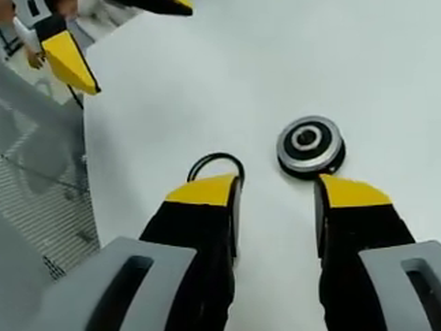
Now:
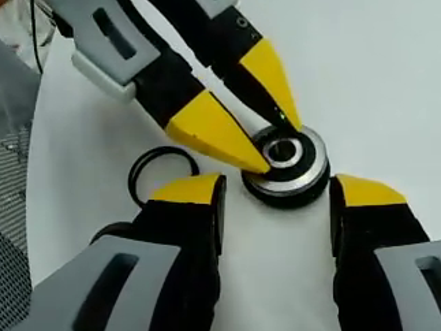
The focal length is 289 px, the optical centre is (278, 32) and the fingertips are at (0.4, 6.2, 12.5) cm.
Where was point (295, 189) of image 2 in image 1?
[318, 164]
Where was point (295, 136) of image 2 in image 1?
[315, 125]
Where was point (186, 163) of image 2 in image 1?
[232, 163]
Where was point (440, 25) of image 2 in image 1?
[431, 13]
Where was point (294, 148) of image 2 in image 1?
[315, 134]
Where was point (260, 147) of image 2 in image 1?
[289, 136]
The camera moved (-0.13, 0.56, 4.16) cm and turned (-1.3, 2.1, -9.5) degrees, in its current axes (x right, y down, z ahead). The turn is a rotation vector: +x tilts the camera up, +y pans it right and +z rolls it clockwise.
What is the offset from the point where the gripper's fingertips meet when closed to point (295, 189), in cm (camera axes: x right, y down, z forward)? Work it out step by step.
Same point in image 1: (318, 164)
Lens distortion: too large to triangulate
Estimated depth ≈ 11.6 cm
Right of the camera ≈ 0.8 cm
Down from the camera ≈ 7.0 cm
Offset = (right, down, depth) − fingertips = (0.8, 7.0, 11.6) − (0.4, 6.2, 12.5) = (0.4, 0.8, -0.9) cm
Is that point where the fingertips would close? yes
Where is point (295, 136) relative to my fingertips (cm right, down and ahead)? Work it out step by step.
Same point in image 1: (315, 125)
Lens distortion: small
Without the rotation = (315, 125) rotated by (1.3, -2.1, 9.5) degrees = (289, 121)
Shift in y = 121 − 136 = -15 px
Pixels from centre = 121 − 32 = 89 px
Depth = (focal length × move down − pixels from centre × move ahead) / shift = (289 × 0.56 − 89 × 4.16) / (-15) = (161.84 − 370.24) / (-15) = -208.4 / (-15) = 13.9 cm
Right of the camera ≈ 0.9 cm
Down from the camera ≈ 5.2 cm
Offset = (right, down, depth) − fingertips = (0.9, 5.2, 13.9) − (0.4, 6.2, 12.5) = (0.5, -1.0, 1.4) cm
Is that point where the fingertips would close? maybe
